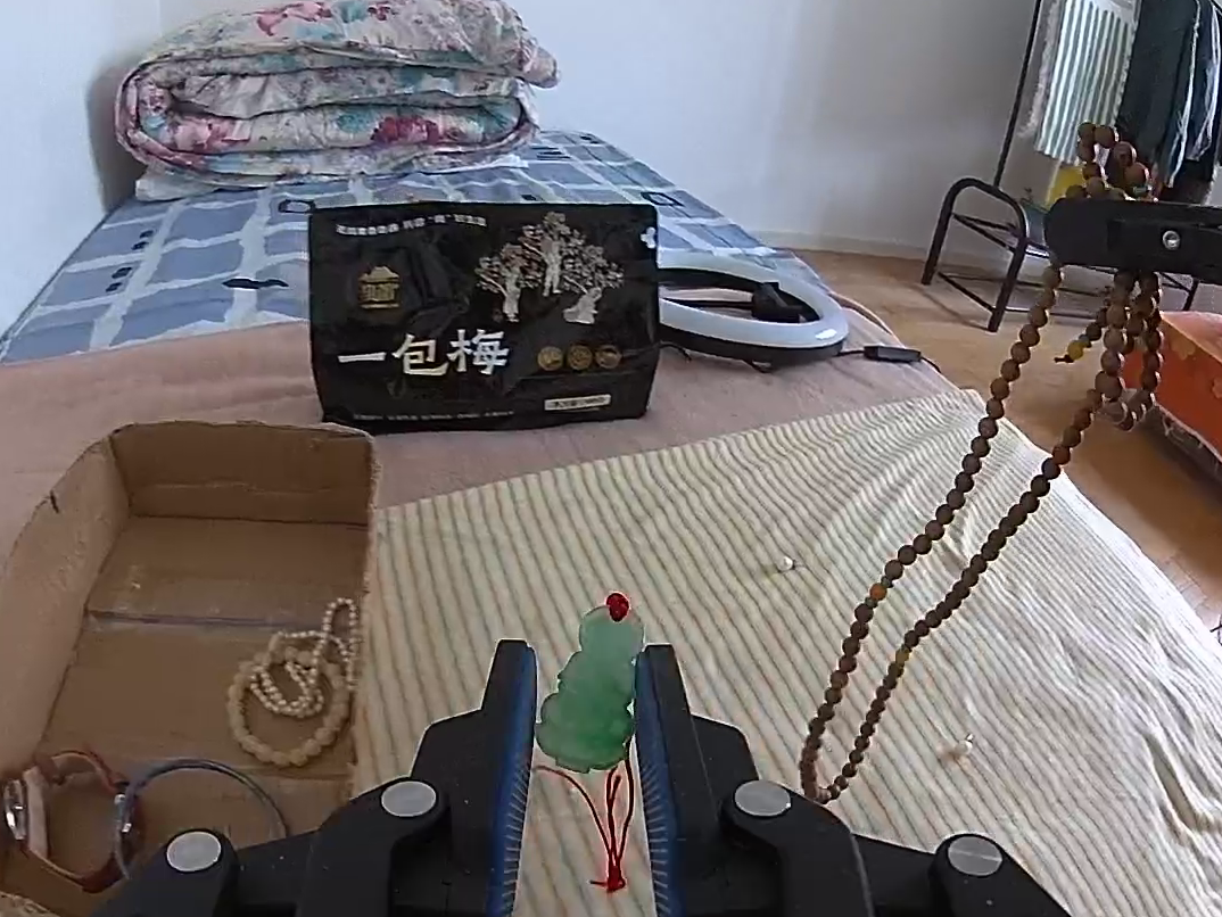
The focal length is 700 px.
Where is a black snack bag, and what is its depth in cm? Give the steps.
Position in the image: (481, 331)
Edges: (307, 320), (658, 310)
Size in pixels = √((658 − 307)² + (320 − 310)²) = 351 px
True size ≈ 23.5 cm
Distance from the camera = focal length × true size ÷ size in pixels = 700 × 23.5 ÷ 351 = 46.9 cm
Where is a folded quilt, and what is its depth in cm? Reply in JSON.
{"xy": [327, 81], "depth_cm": 94.6}
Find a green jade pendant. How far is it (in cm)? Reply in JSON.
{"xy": [595, 701], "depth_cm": 11.8}
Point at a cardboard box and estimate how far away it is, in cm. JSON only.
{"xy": [31, 589], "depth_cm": 25.4}
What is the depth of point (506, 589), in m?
0.363
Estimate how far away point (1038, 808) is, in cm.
27.2
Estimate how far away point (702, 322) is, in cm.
57.8
